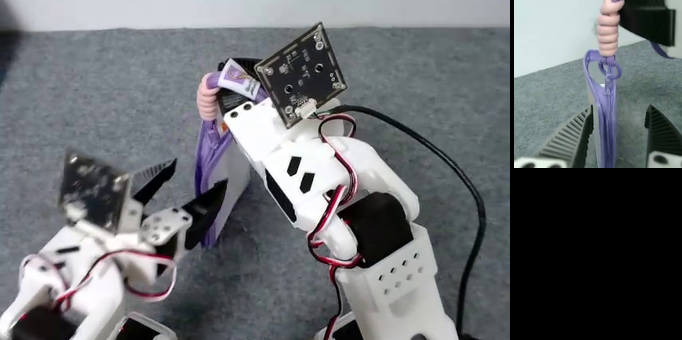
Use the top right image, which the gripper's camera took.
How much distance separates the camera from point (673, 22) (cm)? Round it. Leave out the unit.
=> 8
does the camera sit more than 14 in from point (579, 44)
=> Yes.
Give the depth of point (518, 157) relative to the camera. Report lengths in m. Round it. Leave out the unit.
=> 0.34
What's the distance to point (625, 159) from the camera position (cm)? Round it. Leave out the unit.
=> 32
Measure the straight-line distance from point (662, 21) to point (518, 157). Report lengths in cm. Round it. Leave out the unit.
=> 37
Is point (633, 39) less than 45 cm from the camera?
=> No.
